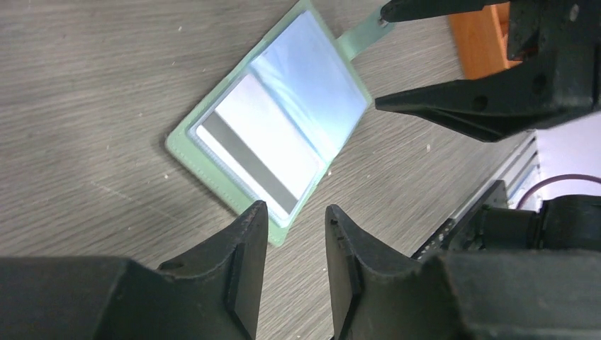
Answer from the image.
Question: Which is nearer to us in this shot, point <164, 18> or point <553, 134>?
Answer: point <164, 18>

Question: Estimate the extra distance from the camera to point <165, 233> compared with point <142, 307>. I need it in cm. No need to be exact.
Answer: roughly 13 cm

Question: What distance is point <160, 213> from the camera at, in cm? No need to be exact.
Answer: roughly 17 cm

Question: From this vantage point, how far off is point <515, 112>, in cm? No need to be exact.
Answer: roughly 13 cm

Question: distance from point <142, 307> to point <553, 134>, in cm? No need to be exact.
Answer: roughly 75 cm

